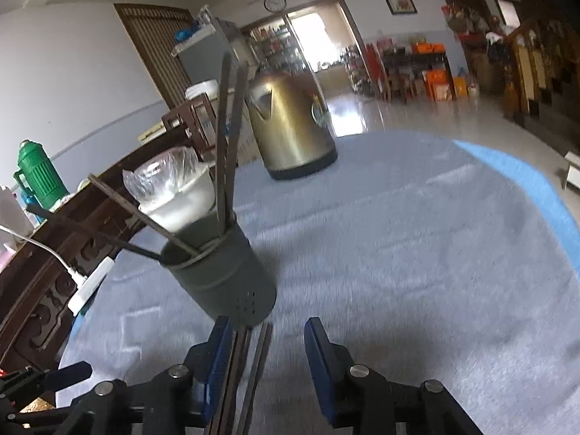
Question: Is the pixel column number of the white plug strip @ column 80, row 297 higher than that of the image's centre column? Format: JSON
Answer: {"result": "no"}

Question: Would the white plug strip survive a crop that discards the right half of the image? Format: JSON
Answer: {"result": "yes"}

Question: Counting pixel rows from the top of the image, which of the brass-coloured kettle or the white plug strip has the lower row index? Format: JSON
Answer: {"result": "the brass-coloured kettle"}

